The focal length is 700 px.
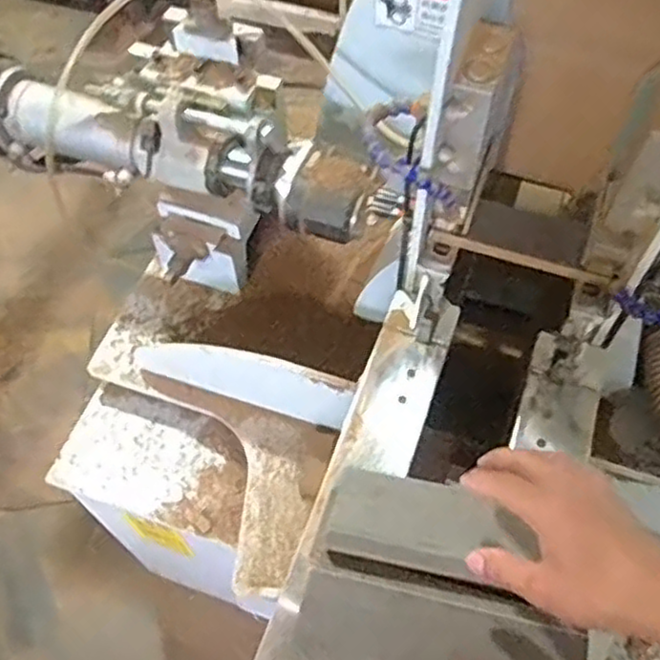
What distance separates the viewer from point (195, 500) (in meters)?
0.941

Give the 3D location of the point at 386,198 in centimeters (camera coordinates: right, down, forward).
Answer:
(6.7, -15.4, 83.5)

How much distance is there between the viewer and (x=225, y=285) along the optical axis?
104.1cm

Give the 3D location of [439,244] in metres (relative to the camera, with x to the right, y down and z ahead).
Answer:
(0.128, -0.099, 0.817)

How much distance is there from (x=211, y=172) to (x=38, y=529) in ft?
3.239

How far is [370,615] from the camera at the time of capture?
1.628ft

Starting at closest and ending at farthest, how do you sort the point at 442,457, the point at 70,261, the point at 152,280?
the point at 442,457 → the point at 152,280 → the point at 70,261

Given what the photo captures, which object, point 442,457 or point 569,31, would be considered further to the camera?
point 442,457

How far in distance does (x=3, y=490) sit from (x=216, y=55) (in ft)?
3.539

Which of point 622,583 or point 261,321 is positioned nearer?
point 622,583

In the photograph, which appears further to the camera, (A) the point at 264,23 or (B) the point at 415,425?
(A) the point at 264,23

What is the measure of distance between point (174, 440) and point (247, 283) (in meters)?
0.252

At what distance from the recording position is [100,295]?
1770 mm

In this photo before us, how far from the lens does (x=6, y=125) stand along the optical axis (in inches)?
35.38

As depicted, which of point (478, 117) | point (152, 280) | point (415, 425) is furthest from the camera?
point (152, 280)

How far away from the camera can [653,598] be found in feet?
1.285

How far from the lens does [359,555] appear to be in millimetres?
521

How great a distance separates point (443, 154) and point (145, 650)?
115.0 cm

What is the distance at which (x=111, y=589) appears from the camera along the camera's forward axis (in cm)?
141.1

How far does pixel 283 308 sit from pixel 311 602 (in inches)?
22.15

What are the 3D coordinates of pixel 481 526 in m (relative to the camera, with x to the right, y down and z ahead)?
(0.115, 0.149, 0.523)

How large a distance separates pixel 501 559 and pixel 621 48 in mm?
501

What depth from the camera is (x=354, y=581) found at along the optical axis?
50.9cm
